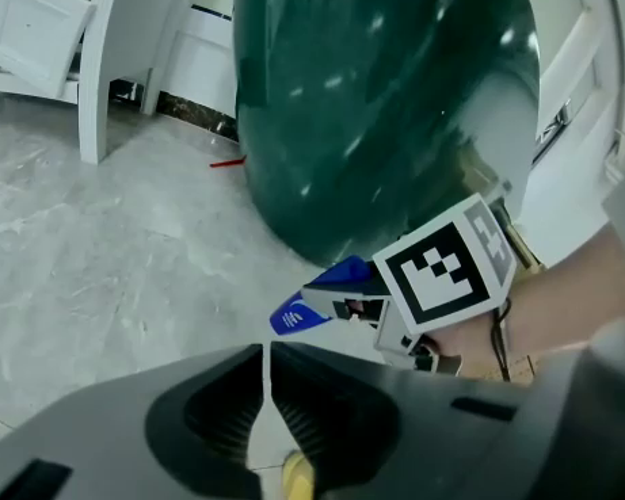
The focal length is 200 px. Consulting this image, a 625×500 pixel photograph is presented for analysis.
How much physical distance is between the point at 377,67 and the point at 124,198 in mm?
517

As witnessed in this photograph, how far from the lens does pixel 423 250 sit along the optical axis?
0.421ft

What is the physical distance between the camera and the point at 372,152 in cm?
27.8

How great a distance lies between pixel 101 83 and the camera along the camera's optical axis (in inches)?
7.69

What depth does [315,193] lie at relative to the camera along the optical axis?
0.360 meters

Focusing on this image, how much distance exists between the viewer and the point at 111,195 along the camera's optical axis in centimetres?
30.2

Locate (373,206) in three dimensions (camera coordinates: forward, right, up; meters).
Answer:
(0.357, 0.108, 0.075)

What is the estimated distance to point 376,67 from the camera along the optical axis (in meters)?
0.186

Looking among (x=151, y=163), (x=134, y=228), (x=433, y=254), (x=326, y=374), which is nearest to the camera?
(x=326, y=374)

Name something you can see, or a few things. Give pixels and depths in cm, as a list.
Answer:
- bottle (308, 312): 25.4 cm

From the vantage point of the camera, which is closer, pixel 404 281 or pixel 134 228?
pixel 404 281

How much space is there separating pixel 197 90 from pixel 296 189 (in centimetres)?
67.2

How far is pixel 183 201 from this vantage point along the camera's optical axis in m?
0.425

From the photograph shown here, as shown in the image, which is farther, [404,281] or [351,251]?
[351,251]

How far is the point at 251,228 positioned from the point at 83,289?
39.6 cm

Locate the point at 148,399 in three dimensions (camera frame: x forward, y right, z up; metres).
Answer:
(0.041, -0.046, -0.046)

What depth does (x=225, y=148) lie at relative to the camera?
27.45 inches

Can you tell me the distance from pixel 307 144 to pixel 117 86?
89.1cm
